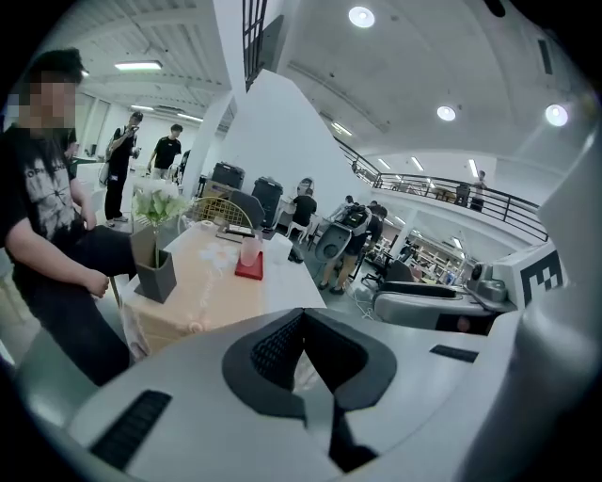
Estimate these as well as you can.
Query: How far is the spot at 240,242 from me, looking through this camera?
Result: 68.5 cm
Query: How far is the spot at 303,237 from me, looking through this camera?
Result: 328.1 cm
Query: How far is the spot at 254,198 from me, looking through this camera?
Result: 128.4 cm
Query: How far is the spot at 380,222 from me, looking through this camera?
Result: 149.7 cm
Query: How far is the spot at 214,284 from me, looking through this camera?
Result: 37.9 cm
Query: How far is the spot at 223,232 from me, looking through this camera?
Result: 64.2 cm
